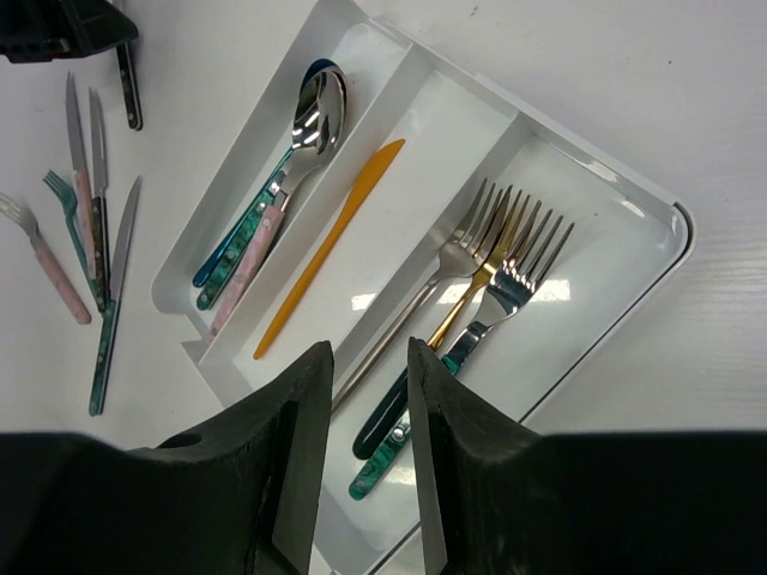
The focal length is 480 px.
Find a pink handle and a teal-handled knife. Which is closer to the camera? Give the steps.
Pink handle: pixel (272, 216), depth ≈ 33.0 cm
Teal-handled knife: pixel (128, 215), depth ≈ 44.3 cm
Comparison: 33.0 < 44.3
Closer to the camera: pink handle
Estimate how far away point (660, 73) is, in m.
0.238
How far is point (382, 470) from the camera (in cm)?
29.0
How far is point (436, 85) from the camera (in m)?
0.294
